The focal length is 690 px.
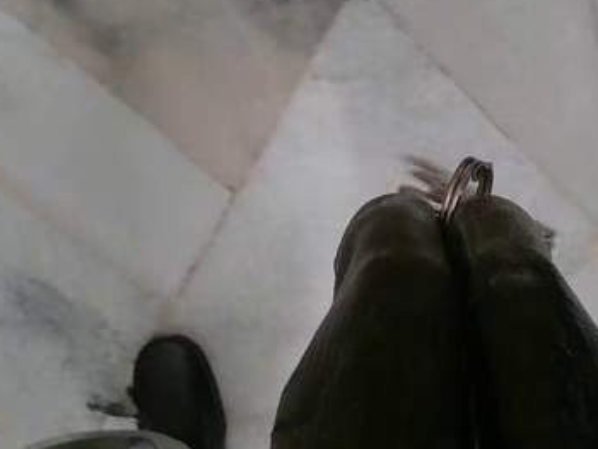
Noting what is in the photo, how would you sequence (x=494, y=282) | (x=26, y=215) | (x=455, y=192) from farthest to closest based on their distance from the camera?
(x=26, y=215), (x=455, y=192), (x=494, y=282)

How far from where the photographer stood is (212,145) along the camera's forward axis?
0.662 m

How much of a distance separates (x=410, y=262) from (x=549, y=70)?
668mm

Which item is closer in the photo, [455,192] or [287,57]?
[455,192]

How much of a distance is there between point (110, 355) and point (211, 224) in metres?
0.148

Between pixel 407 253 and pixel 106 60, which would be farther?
pixel 106 60

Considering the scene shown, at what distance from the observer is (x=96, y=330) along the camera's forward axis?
662 mm

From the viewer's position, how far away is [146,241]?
2.170 ft

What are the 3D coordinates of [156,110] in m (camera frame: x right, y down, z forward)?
(-0.132, -0.108, 0.662)

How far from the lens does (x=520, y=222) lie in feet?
0.264

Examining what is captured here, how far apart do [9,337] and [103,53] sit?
270 millimetres

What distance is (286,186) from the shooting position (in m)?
0.663

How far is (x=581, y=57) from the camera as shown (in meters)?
0.681

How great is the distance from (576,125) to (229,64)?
1.156ft

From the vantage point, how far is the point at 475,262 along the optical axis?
7.2 cm

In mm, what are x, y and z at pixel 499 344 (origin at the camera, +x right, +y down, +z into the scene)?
(18, 11, 62)

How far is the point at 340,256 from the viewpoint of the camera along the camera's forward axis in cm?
8.7

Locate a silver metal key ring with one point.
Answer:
[467,188]
